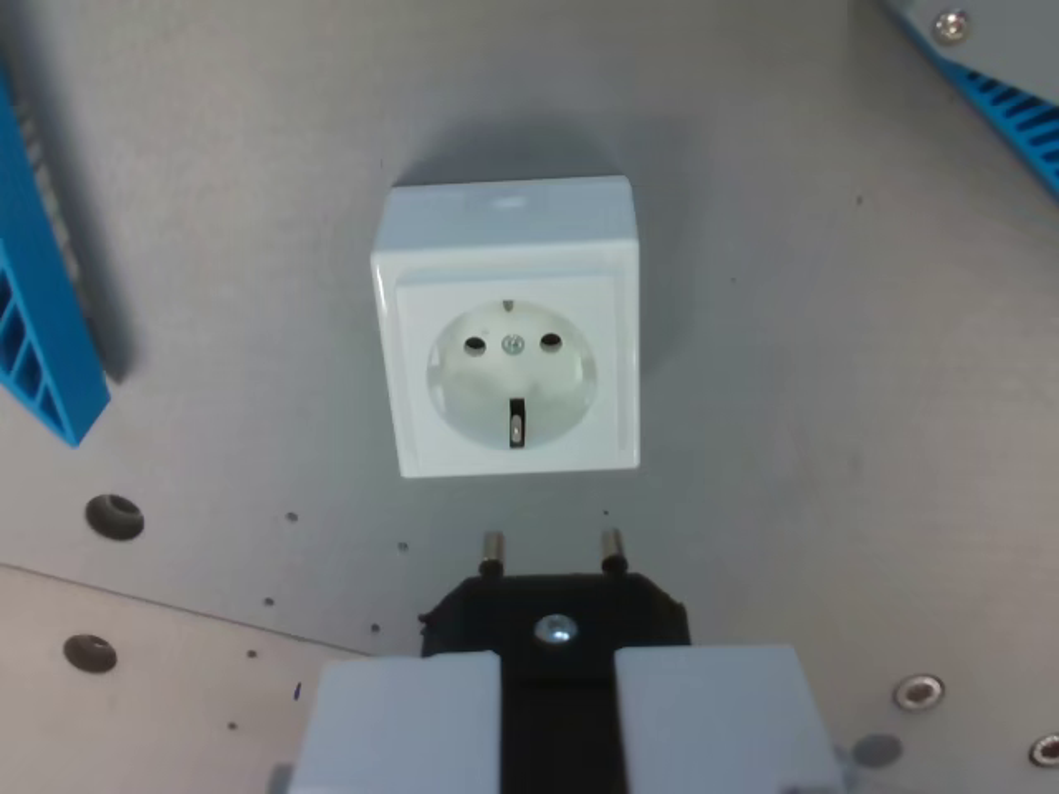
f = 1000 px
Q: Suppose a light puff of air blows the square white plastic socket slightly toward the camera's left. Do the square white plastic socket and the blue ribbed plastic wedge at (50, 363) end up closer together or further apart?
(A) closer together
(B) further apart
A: A
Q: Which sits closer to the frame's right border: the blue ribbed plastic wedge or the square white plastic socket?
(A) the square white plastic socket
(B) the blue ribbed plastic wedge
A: A
